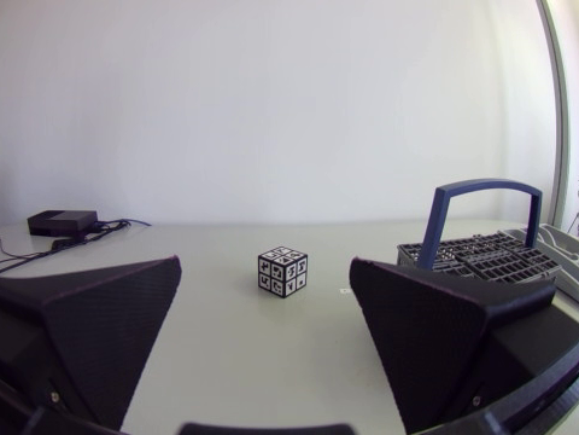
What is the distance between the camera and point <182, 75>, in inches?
Maybe 26.5 inches.
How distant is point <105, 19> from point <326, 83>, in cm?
Close to 77.4 centimeters.
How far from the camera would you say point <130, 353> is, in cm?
I'd say 6.8 centimeters.
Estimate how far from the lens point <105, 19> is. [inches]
Looks like 22.5 inches.
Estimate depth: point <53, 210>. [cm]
Looks like 66.4 centimeters.
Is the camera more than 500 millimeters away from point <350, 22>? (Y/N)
Y.
